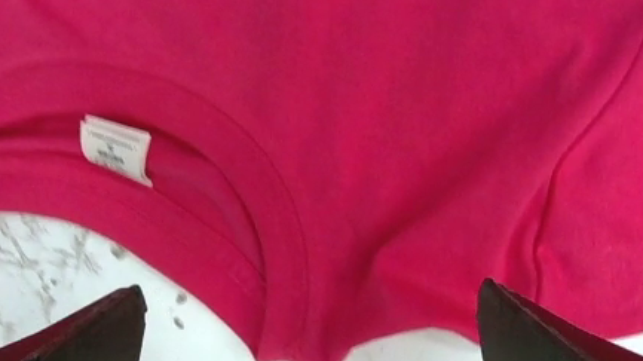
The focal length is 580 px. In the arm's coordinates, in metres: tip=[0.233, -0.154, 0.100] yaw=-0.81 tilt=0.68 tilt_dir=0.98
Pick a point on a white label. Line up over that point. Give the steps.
White label: pixel (116, 147)
Where the gripper would land: (349, 225)
Error right in the image ~ -0.093 m
Error up in the image ~ 0.032 m
Image right, in the arm's axes = (cos(yaw), sin(yaw)) = (cos(-0.81), sin(-0.81)) = (0.689, -0.724)
Image up, in the arm's axes = (-sin(yaw), cos(yaw)) = (0.724, 0.689)
Move = error right * image right + error up * image up = -0.093 * (0.689, -0.724) + 0.032 * (0.724, 0.689) = (-0.041, 0.089) m
Goal = tip + move = (0.233, -0.154) + (-0.041, 0.089) = (0.192, -0.065) m
Distance to move = sqrt((-0.041)**2 + 0.089**2) = 0.098 m
Lined up before moving (within 0.02 m)? 0.098 >= 0.02, so no
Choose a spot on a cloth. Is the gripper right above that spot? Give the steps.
Cloth: pixel (410, 88)
Where the gripper would land: (349, 225)
Error right in the image ~ 0.022 m
Error up in the image ~ 0.054 m
Image right, in the arm's axes = (cos(yaw), sin(yaw)) = (cos(-0.81), sin(-0.81)) = (0.689, -0.724)
Image up, in the arm's axes = (-sin(yaw), cos(yaw)) = (0.724, 0.689)
Move = error right * image right + error up * image up = 0.022 * (0.689, -0.724) + 0.054 * (0.724, 0.689) = (0.054, 0.021) m
Goal = tip + move = (0.233, -0.154) + (0.054, 0.021) = (0.287, -0.133) m
Distance to move = sqrt(0.054**2 + 0.021**2) = 0.058 m
Lined up (within 0.02 m)? 0.058 >= 0.02, so no
